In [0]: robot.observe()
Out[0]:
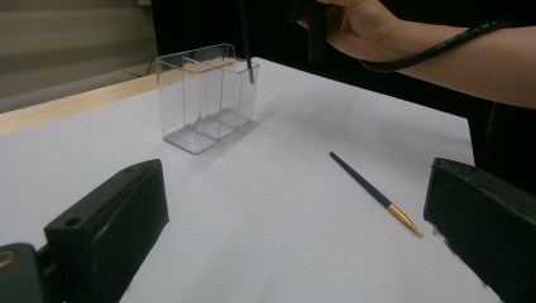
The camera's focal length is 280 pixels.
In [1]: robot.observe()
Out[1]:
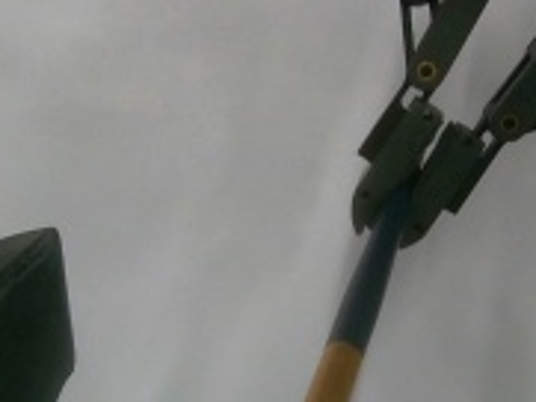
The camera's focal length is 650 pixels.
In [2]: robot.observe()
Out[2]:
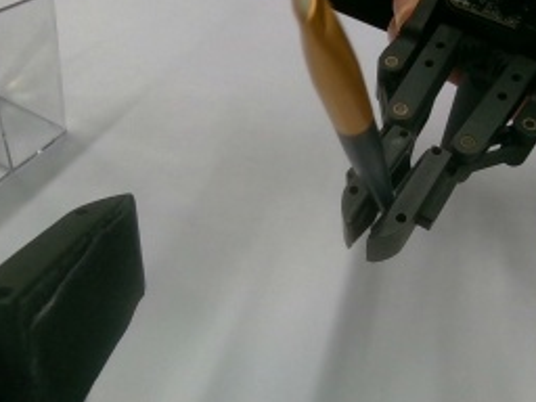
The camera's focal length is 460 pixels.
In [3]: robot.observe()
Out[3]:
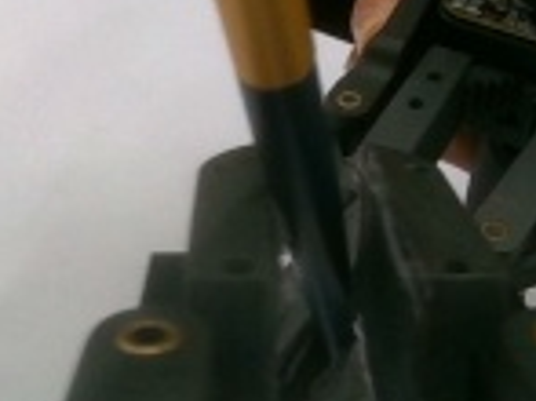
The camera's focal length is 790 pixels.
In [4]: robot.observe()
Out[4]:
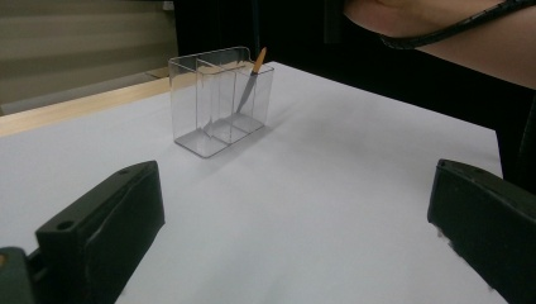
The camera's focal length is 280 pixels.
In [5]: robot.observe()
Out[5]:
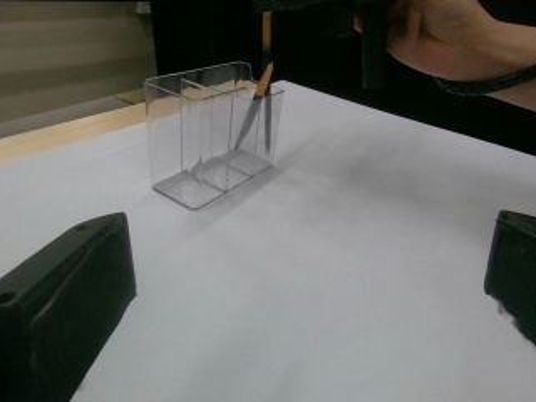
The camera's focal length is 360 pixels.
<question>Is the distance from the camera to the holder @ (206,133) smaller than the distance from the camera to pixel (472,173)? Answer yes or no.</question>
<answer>Yes</answer>
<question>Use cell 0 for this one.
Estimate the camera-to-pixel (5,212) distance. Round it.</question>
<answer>23cm</answer>
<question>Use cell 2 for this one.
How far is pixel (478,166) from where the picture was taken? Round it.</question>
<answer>15cm</answer>
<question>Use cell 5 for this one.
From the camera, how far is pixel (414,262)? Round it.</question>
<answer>30cm</answer>
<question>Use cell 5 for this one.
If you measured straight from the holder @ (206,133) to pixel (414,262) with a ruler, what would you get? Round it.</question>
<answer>20cm</answer>
